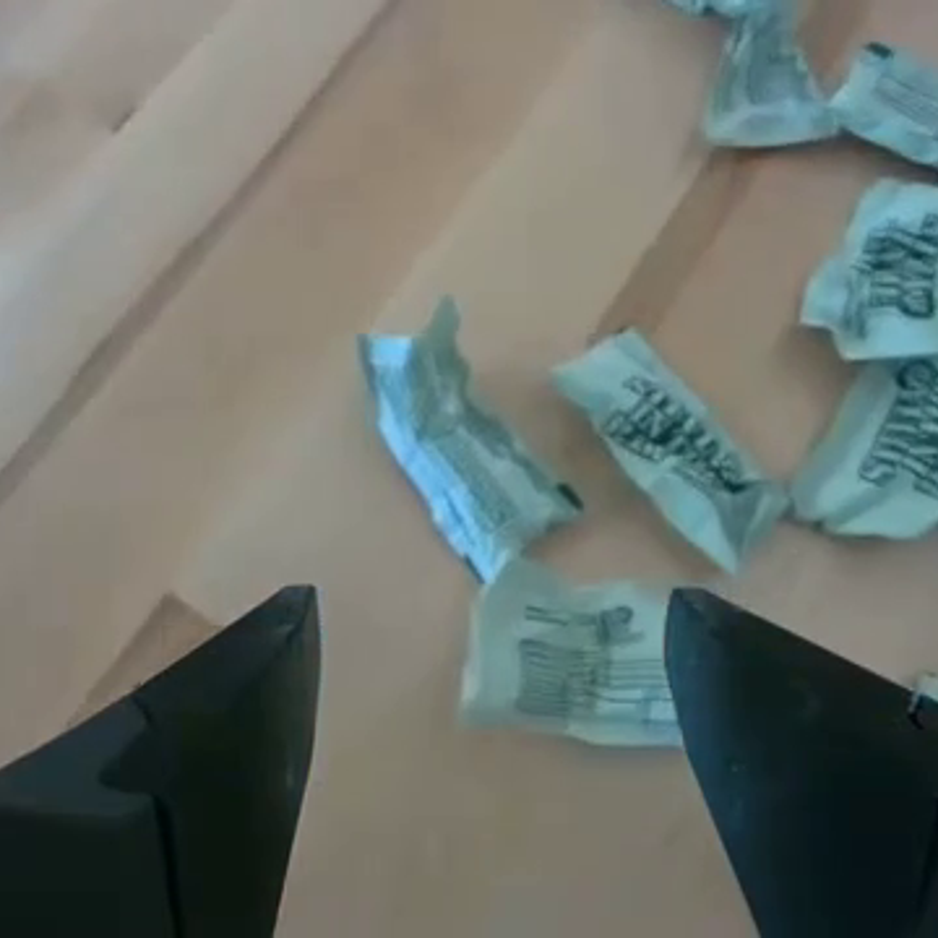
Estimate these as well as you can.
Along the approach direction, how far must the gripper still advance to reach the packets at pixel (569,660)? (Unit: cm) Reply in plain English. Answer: The forward offset of the packets at pixel (569,660) from the gripper's fingertips along the tool axis is 4.6 cm.
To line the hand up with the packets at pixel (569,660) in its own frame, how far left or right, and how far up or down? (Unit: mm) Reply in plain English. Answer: The alignment correction needed for the packets at pixel (569,660) in the gripper's own frame is 19 mm right and 34 mm down.
